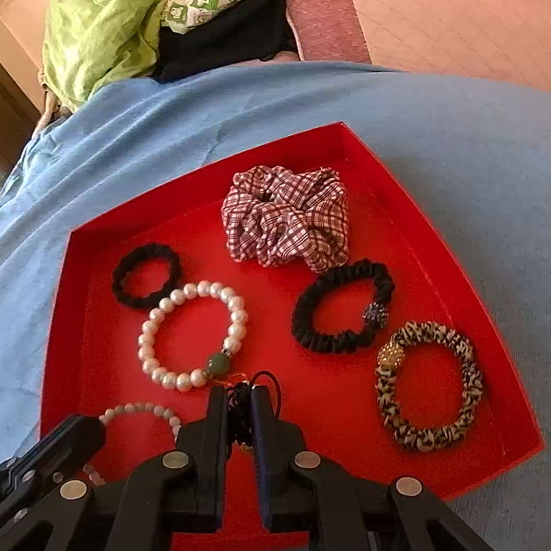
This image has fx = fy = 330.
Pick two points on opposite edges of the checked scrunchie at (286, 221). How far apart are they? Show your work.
Actual span ≈ 7.8 cm
Opposite edges: (221, 216), (348, 222)
Span in pixels = sqrt((348 - 221)^2 + (222 - 216)^2) = 127 px
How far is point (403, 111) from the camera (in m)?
0.25
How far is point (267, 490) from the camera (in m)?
0.07
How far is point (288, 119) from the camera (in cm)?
29.2
